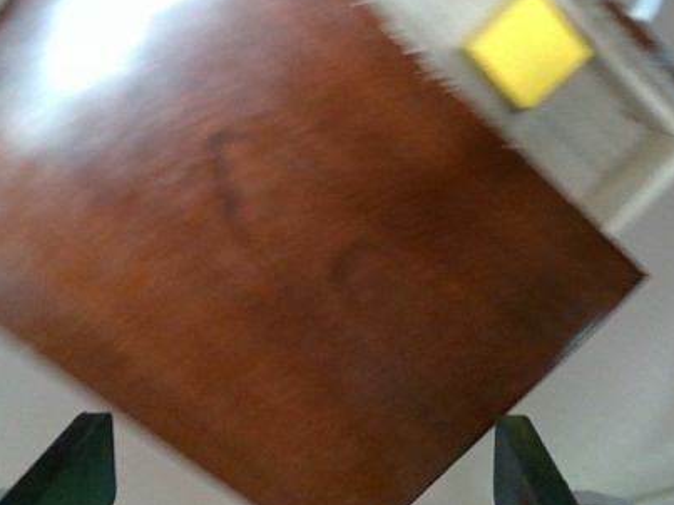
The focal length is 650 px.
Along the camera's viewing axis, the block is 385mm out.
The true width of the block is 55mm.
